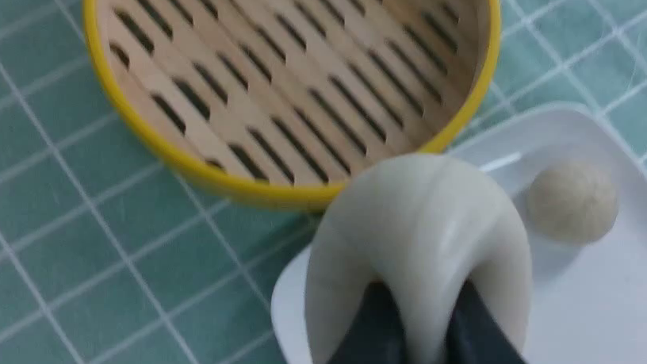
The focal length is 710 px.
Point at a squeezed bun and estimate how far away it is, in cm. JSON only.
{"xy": [419, 226], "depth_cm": 10.7}
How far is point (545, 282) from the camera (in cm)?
42.7
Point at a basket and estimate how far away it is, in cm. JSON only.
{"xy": [289, 12], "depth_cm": 42.4}
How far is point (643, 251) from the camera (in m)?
0.440
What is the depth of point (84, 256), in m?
0.400
